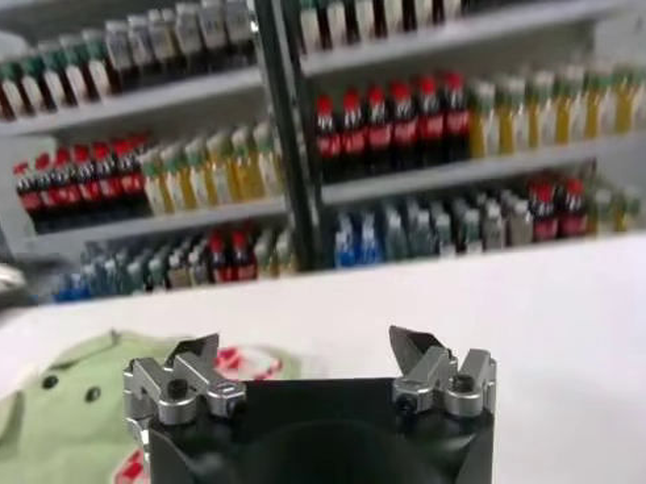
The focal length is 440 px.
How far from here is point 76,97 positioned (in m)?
1.303

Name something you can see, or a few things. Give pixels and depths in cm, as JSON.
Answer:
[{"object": "shirt", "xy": [55, 413], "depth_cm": 39.7}]

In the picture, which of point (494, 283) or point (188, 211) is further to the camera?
point (188, 211)

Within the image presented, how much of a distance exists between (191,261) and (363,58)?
814 mm

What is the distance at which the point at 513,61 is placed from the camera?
59.34 inches

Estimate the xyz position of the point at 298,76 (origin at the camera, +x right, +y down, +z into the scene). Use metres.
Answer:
(-0.072, -0.458, 1.214)

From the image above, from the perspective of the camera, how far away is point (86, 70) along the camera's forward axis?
4.210ft

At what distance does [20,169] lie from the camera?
1.386 metres

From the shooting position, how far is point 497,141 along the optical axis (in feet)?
4.148

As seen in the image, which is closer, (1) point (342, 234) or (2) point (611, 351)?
(2) point (611, 351)

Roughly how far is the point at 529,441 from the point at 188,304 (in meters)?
0.424

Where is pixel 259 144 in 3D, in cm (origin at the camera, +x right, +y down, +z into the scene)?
(-19.3, -29.5, 131.1)

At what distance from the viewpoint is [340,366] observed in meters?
0.402

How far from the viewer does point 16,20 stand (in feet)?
4.551

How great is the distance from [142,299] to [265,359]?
28.3 centimetres

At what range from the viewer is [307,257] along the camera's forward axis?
1293 millimetres

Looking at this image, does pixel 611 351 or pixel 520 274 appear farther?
pixel 520 274

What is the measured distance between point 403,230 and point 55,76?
3.822 ft
